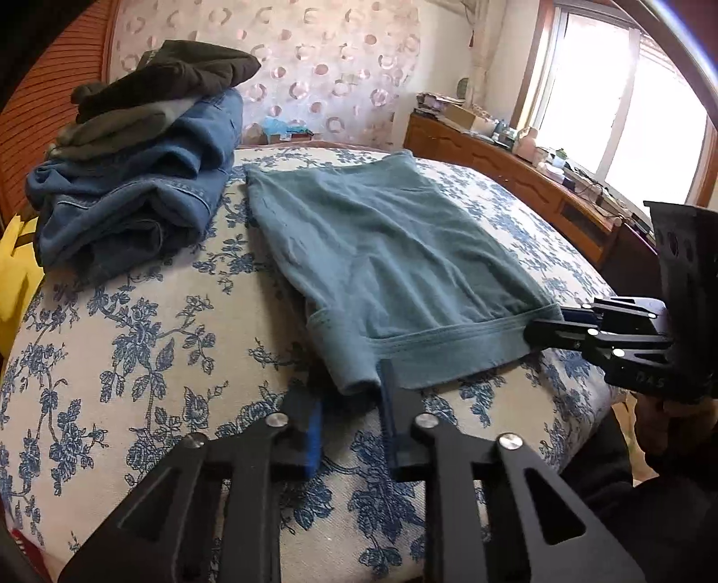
Q: Camera-wise, the wooden dresser at pixel (516, 170) or the flowered bed at pixel (134, 337), which is closer?
A: The flowered bed.
Q: What's the range from the camera to the spot at pixel (258, 327)? Round it.
A: Around 6 in.
Q: Is it the case that the spot at pixel (246, 288) lies farther from the camera than the spot at pixel (540, 222)?
A: No.
Q: Does the spot at pixel (256, 433) appear closer to the camera than the spot at pixel (394, 67) in this picture?
A: Yes.
Q: What depth would a depth sensor at the camera report for the spot at pixel (277, 301)? Round it.
A: Around 6 in.
Q: please estimate depth for the spot at pixel (533, 416)
Round it.
A: Around 5 in.
